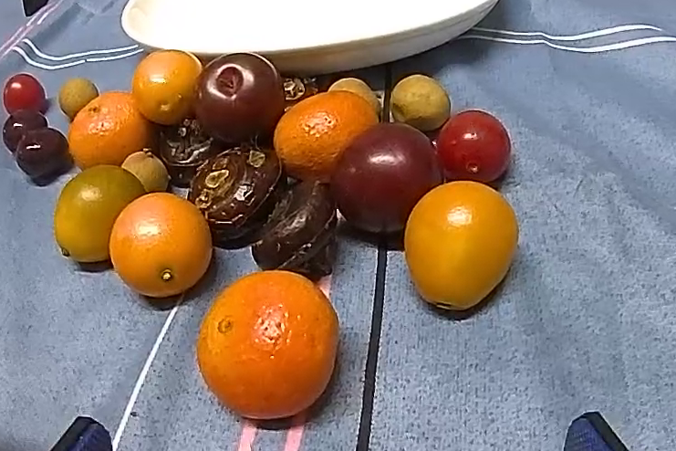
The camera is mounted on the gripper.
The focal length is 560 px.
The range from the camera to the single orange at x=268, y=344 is 5.7 inches.
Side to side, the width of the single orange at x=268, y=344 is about 1.6 inches.
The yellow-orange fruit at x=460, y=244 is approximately 1.4 inches in width.
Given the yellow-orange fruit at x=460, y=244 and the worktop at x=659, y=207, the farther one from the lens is the worktop.
